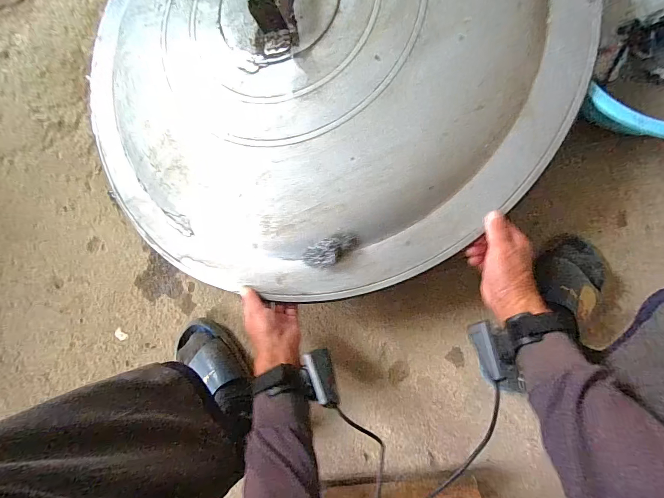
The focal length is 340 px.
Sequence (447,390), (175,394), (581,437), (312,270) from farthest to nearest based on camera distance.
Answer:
(447,390), (312,270), (175,394), (581,437)

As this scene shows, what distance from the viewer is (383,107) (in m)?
0.45

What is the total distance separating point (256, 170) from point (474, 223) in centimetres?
31.4

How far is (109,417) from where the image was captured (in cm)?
34.7

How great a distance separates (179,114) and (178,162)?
0.239ft

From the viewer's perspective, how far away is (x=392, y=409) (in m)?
0.57

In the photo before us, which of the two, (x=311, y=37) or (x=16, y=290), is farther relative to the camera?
(x=16, y=290)

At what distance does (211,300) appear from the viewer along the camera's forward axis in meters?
0.62

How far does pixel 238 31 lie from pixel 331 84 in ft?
0.55

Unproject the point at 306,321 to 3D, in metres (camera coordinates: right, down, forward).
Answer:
(-0.045, 0.129, 0.601)

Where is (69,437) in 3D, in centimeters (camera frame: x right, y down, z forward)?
(-23.6, 16.9, 30.5)

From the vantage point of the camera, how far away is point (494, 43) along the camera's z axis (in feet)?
1.41

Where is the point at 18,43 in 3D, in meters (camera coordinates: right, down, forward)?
(-0.636, -0.418, 0.688)

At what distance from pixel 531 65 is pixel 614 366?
0.38 meters

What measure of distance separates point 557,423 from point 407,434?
31.5 cm

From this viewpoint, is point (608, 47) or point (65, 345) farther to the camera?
point (65, 345)

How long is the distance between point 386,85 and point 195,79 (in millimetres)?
290

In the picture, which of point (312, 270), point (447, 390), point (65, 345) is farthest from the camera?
point (65, 345)

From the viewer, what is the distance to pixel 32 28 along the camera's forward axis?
0.68 metres

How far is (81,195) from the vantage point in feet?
2.18

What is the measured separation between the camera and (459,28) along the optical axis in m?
0.43

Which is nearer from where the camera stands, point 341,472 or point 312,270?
point 312,270

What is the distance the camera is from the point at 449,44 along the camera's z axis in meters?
0.43
